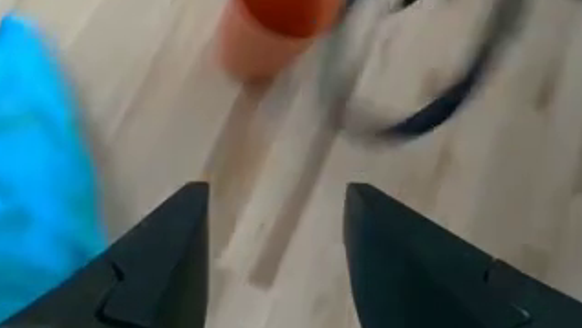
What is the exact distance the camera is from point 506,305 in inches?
2.66

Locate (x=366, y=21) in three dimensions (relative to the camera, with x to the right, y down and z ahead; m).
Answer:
(0.068, -0.131, 0.541)

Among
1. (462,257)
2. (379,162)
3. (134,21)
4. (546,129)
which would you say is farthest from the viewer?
(546,129)

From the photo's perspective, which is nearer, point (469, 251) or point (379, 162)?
point (469, 251)

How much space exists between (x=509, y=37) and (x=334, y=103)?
20.7 centimetres

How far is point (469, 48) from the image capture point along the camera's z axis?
57.1 cm

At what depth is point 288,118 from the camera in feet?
1.618

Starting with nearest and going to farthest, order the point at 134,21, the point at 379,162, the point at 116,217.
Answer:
the point at 116,217, the point at 134,21, the point at 379,162

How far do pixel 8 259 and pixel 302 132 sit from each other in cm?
24.3

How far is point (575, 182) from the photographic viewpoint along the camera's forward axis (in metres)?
0.574

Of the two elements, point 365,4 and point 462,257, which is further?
point 365,4

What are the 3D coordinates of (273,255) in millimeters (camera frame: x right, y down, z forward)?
(-14, 69, 463)

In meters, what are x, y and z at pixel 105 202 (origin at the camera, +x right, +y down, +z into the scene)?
(-0.137, 0.028, 0.429)

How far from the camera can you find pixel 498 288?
0.234 feet

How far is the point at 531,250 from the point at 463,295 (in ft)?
1.672

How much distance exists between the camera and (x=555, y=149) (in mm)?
575

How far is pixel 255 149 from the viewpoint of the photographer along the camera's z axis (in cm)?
47.7

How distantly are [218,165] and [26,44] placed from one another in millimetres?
171

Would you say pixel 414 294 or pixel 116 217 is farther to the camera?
pixel 116 217

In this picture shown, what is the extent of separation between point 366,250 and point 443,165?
0.452 meters

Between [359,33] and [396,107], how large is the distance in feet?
0.242

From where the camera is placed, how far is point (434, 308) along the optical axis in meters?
0.074

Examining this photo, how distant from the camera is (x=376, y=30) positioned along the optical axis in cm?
54.2
